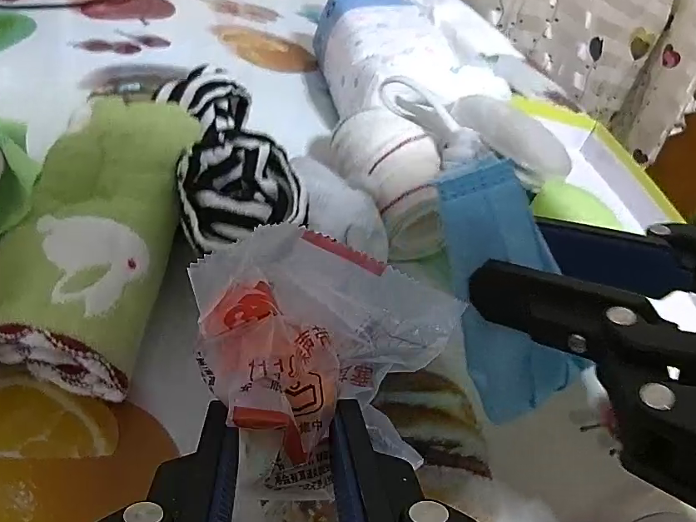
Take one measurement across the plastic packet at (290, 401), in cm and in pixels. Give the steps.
Real size: about 6.5 cm
Endpoints: (261, 494), (341, 244)
Apparent size = sqrt((341 - 261)^2 + (494 - 244)^2) = 262 px
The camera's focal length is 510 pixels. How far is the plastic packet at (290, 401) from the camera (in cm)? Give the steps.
Distance = focal length * real size / apparent size = 510 * 6.5 / 262 = 12.7 cm
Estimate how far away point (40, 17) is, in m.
0.34
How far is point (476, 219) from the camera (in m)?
0.14
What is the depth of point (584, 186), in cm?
34.5
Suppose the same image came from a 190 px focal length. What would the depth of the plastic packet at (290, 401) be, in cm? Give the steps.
Distance = focal length * real size / apparent size = 190 * 6.5 / 262 = 4.7 cm
